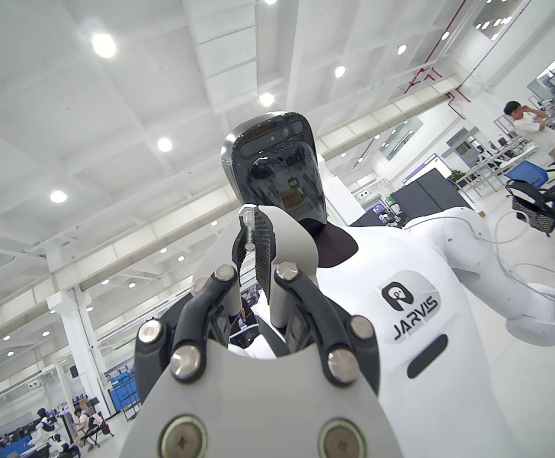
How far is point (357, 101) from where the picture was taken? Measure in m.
4.5 meters
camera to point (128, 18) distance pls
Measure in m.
2.0 meters
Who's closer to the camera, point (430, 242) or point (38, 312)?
point (430, 242)
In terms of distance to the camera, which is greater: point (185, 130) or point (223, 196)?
point (223, 196)
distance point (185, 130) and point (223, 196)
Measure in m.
1.4 meters
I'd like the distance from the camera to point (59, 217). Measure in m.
3.5 meters
